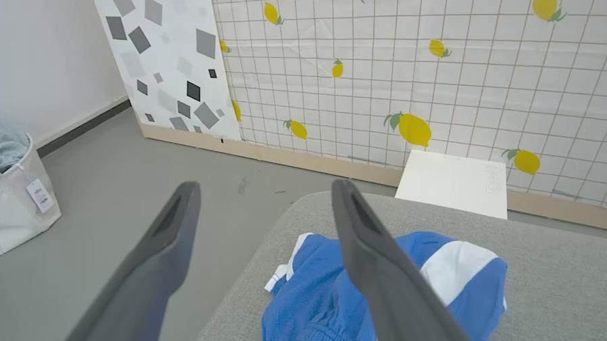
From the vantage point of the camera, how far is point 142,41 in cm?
112.6

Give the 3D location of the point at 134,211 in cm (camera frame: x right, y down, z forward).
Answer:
(-57.0, 14.0, 105.2)

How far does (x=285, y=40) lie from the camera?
931mm

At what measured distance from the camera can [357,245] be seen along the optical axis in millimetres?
103

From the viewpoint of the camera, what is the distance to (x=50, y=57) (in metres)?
1.344

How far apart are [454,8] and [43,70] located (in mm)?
1600

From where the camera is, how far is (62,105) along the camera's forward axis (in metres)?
1.452

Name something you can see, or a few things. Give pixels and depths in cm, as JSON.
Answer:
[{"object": "garment", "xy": [321, 337], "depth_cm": 24.7}, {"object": "small white box", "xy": [455, 184], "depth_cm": 84.3}]

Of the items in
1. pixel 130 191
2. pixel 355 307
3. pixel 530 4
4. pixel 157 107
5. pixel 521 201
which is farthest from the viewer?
pixel 157 107

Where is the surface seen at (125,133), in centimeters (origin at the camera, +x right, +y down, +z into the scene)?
(-88.9, -18.8, 154.4)

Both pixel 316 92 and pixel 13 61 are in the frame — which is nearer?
pixel 316 92

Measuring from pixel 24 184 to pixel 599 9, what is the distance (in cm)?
148.8

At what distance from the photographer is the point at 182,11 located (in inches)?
39.12

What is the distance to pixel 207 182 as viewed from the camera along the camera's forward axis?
115.5 cm

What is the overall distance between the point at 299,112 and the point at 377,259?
97.7cm

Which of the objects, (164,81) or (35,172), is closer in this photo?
(35,172)

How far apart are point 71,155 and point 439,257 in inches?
64.44

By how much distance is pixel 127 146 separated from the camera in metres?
1.434
